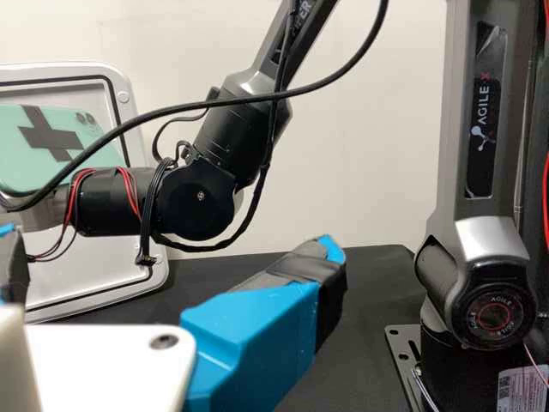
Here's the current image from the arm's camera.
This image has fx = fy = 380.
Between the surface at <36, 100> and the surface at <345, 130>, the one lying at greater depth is the surface at <345, 130>.
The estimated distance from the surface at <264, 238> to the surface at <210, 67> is 32.7 centimeters.
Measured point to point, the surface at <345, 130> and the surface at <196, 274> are 37.4 centimeters apart.
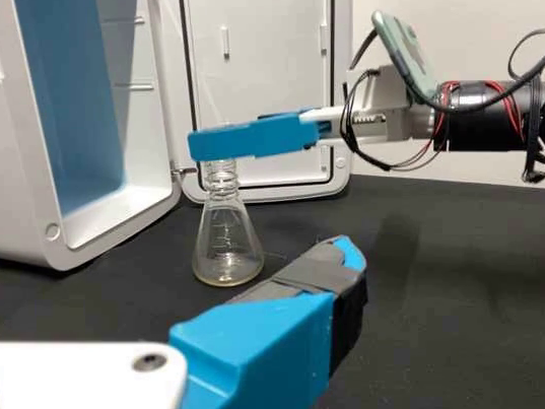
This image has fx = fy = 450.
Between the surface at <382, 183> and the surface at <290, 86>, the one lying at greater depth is the surface at <382, 183>.
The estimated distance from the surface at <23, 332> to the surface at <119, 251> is 16.4 centimeters.
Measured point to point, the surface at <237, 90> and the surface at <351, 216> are 24.6 centimeters apart.
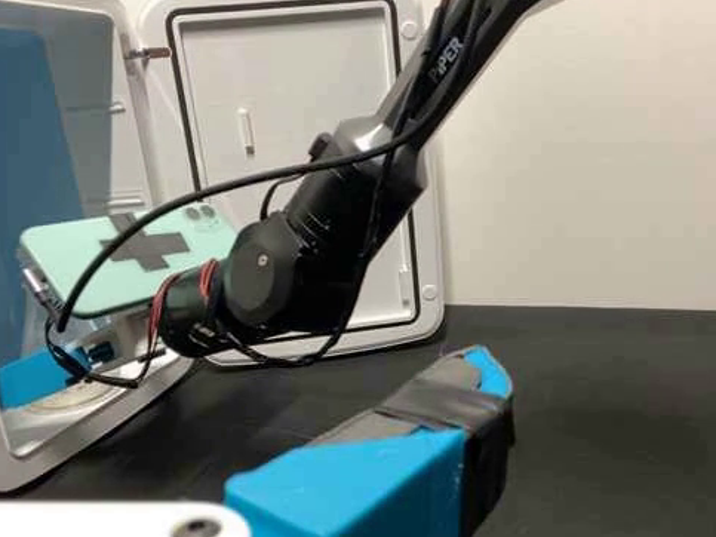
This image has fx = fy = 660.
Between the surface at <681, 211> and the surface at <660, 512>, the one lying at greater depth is the surface at <681, 211>.
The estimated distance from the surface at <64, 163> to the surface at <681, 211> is 63.6 centimeters.
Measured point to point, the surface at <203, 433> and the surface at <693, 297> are 54.0 centimeters apart.
